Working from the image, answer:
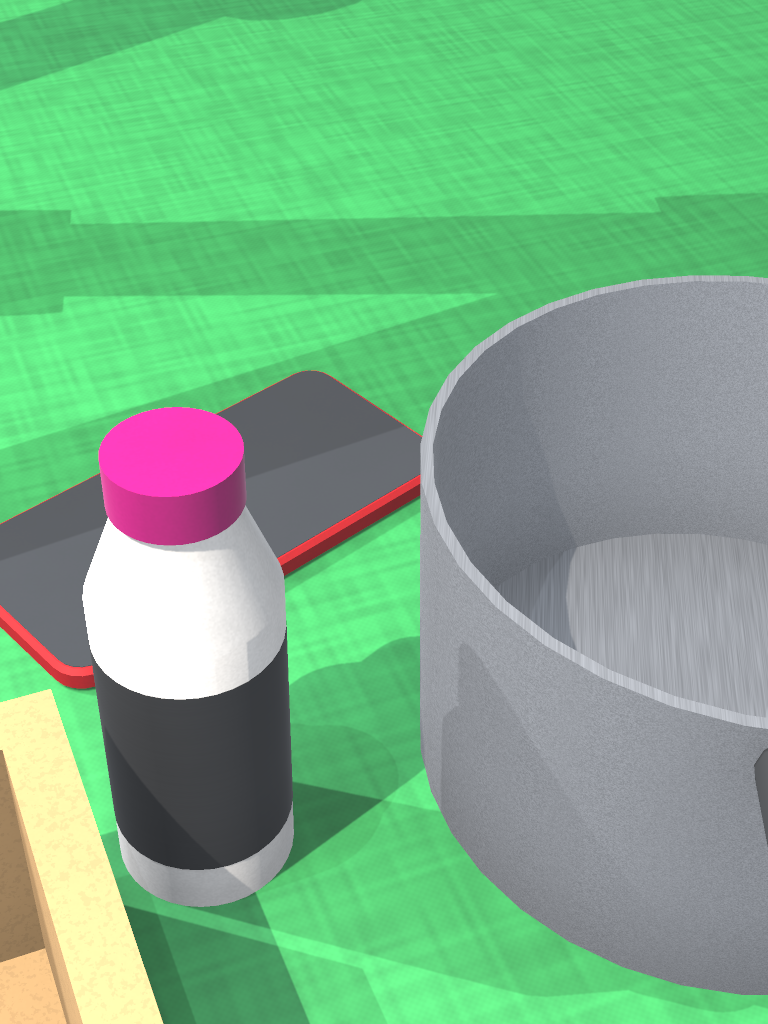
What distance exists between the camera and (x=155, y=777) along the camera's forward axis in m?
0.364

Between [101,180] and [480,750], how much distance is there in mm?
382

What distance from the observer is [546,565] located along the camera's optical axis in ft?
1.592

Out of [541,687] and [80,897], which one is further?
[541,687]

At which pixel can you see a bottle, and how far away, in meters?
(190, 662), 0.338 meters

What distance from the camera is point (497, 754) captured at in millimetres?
369

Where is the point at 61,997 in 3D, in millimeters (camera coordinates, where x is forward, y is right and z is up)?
(357, -72, -109)

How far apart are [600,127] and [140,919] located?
1.479 ft

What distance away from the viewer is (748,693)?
0.446 meters

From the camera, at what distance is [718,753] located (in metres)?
0.323

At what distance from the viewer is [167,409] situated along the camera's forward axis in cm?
33.9

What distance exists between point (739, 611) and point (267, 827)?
0.165 metres

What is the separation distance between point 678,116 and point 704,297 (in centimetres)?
30.7

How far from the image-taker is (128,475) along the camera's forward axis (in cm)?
32.2

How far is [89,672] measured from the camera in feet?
1.458

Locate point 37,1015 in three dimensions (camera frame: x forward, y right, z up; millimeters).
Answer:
(367, -80, -116)

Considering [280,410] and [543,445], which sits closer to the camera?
[543,445]
